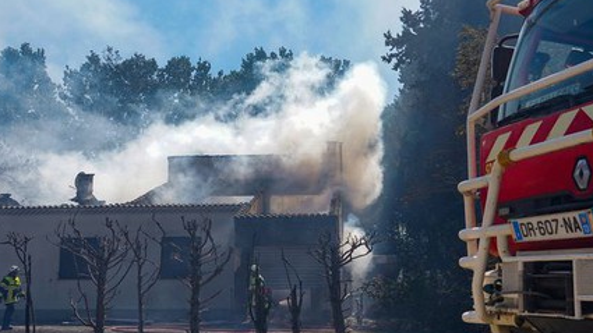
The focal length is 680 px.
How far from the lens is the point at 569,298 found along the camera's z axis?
3.24m

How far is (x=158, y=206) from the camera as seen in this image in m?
22.2

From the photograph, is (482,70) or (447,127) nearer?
(482,70)

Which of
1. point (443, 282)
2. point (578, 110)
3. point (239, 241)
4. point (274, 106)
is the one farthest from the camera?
point (274, 106)

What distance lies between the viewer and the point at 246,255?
2199 cm

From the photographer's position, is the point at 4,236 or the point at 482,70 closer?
the point at 482,70

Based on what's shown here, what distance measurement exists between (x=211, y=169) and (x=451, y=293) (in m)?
17.5

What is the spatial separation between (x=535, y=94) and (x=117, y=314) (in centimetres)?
1954

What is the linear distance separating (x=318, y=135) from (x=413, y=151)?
11594 millimetres

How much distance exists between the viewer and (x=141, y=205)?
891 inches

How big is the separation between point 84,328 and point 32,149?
107 ft

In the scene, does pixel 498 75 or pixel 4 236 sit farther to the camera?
pixel 4 236

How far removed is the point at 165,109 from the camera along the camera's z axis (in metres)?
51.7

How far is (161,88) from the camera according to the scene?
52475 mm

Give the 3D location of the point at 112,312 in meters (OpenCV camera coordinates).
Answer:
(-5.80, 4.63, 21.64)

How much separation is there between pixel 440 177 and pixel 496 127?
11408mm

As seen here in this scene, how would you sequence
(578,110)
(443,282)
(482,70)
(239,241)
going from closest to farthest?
1. (578,110)
2. (482,70)
3. (443,282)
4. (239,241)

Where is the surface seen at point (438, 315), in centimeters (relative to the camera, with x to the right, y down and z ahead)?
(377, 395, 1773)

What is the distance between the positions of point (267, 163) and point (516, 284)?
2854cm

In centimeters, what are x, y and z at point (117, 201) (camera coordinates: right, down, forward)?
(-881, 172, 3380)

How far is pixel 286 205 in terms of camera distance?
31.3m

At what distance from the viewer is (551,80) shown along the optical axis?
11.9 feet

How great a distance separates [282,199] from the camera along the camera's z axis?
31.1 meters
